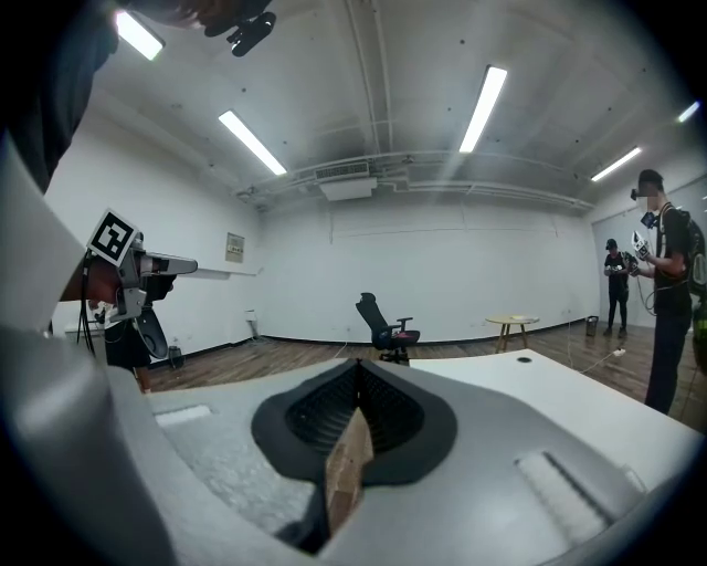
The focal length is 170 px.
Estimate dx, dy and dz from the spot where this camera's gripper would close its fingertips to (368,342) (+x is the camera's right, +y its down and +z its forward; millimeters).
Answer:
(146, 921, 2665)

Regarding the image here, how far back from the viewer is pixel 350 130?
5.914 ft

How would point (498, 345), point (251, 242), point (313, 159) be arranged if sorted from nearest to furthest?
point (498, 345), point (313, 159), point (251, 242)

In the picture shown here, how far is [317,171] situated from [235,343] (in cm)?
318.4

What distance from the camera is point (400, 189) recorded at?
2.404 meters

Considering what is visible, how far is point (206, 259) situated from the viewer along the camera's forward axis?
202.3 centimetres

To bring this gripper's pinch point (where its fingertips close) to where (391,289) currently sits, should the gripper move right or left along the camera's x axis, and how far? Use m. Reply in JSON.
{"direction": "right", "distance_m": 0.519}

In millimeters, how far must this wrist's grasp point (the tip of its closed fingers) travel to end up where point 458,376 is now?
536

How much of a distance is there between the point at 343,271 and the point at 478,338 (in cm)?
259.6

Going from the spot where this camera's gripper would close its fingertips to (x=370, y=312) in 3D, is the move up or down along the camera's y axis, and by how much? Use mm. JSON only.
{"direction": "down", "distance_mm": 305}

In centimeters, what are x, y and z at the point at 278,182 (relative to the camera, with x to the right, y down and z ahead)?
(-139.5, -174.7, 247.1)

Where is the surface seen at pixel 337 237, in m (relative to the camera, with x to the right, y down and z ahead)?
(-0.402, -0.842, 2.901)

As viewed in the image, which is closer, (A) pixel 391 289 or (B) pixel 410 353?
(B) pixel 410 353

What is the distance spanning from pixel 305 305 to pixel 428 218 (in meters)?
2.646

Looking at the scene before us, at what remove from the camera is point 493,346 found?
7.045 ft

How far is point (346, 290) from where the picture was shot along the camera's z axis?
2853 millimetres

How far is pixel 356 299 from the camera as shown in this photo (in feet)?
9.252

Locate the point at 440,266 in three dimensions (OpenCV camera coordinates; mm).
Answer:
(1301, -289, 2587)

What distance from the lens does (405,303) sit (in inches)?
105.14

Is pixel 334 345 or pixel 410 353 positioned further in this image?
pixel 334 345

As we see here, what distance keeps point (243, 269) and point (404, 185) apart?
10.384 feet

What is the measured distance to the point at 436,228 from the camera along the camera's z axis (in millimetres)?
2613

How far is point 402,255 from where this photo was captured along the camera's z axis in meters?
2.701

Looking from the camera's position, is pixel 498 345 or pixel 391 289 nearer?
pixel 498 345

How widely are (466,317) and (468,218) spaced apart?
1700 mm

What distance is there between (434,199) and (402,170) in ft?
2.684

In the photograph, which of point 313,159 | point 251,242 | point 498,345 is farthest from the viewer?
point 251,242
